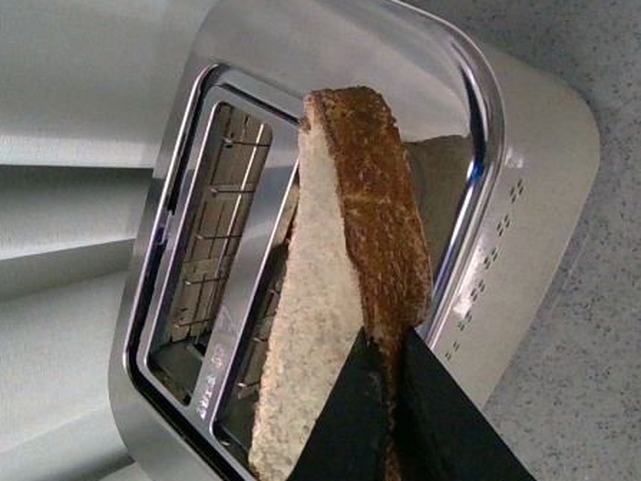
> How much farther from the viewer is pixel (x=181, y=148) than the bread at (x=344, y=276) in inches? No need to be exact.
Around 6 inches
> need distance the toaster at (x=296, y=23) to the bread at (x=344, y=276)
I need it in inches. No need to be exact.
Around 6 inches
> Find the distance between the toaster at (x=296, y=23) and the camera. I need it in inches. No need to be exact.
Around 8 inches
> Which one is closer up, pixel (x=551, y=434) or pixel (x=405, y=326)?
Pixel (x=405, y=326)
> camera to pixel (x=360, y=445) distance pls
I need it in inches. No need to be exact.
Around 3 inches
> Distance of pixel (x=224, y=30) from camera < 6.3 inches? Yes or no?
No
